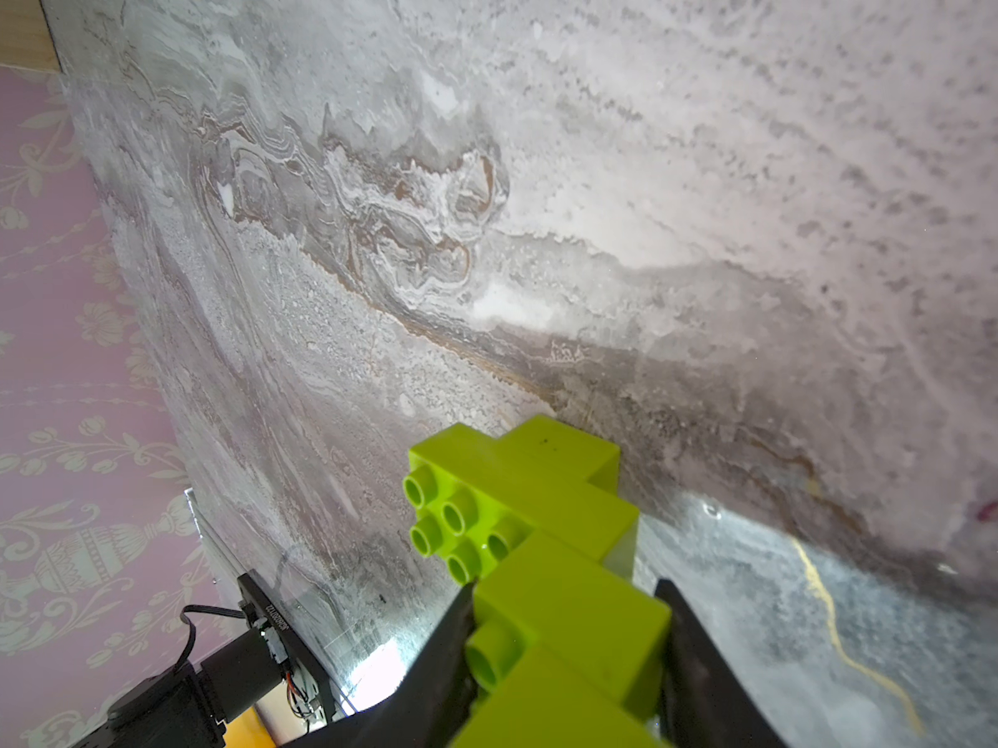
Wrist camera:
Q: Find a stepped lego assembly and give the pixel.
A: (x=532, y=493)
